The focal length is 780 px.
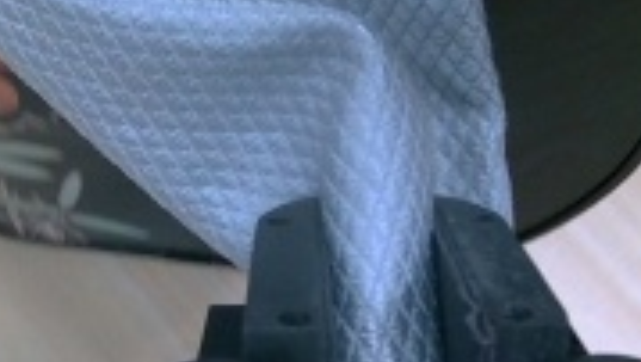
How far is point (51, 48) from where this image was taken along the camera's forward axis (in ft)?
0.328

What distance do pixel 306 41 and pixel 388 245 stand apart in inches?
1.10

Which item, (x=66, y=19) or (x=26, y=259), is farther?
(x=26, y=259)

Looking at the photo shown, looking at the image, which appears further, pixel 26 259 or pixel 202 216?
pixel 26 259

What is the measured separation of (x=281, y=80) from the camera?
0.101 metres

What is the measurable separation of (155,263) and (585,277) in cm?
12.0

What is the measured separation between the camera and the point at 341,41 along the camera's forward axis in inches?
3.88

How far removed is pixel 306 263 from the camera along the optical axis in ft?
0.278

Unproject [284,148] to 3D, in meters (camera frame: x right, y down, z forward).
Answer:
(-0.005, -0.004, 0.105)

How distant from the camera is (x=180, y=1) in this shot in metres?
0.099

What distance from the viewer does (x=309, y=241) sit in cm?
8.9

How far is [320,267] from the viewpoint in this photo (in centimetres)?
8.4

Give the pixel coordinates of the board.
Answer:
(628, 5)

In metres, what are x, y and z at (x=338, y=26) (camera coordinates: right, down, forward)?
(0.002, -0.019, 0.098)

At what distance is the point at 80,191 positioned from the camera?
0.599 ft

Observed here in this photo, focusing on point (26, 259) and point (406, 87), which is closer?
point (406, 87)

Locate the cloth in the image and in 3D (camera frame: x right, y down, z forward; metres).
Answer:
(266, 23), at (-0.007, -0.020, 0.099)

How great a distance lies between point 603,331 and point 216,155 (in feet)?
0.485
